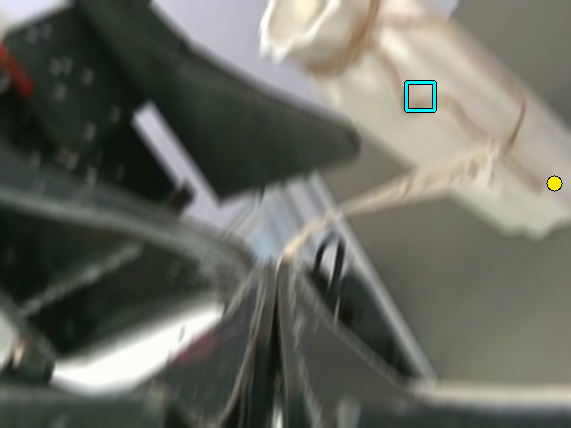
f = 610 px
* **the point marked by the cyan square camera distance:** 315 mm
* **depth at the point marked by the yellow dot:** 384 mm
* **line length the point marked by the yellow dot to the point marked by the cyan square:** 130 mm
